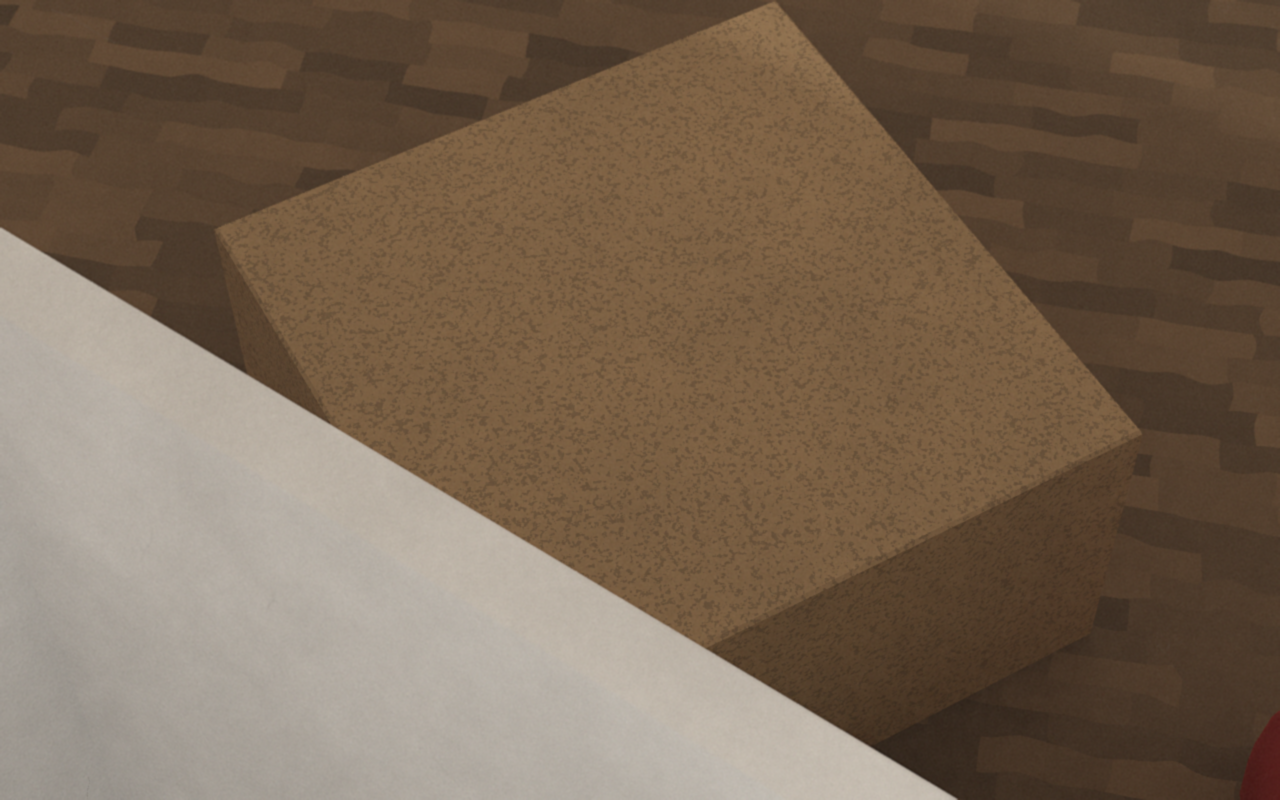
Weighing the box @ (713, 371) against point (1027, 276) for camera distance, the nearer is the box @ (713, 371).
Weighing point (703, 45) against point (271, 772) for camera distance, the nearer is point (271, 772).
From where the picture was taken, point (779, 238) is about 52.9 centimetres away.
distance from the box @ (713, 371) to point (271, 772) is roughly 14.5 centimetres
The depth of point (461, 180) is 54.0 centimetres.
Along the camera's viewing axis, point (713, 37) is 56.6 centimetres out.
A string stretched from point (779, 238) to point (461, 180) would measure 7.2 centimetres.
